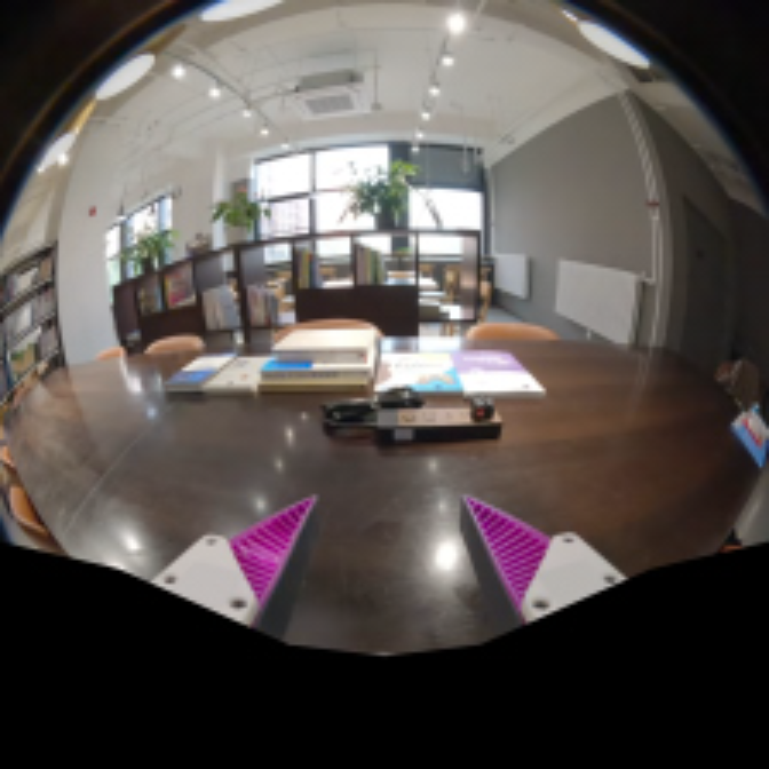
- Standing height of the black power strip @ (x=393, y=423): 31 millimetres
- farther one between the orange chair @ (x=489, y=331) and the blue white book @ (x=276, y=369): the orange chair
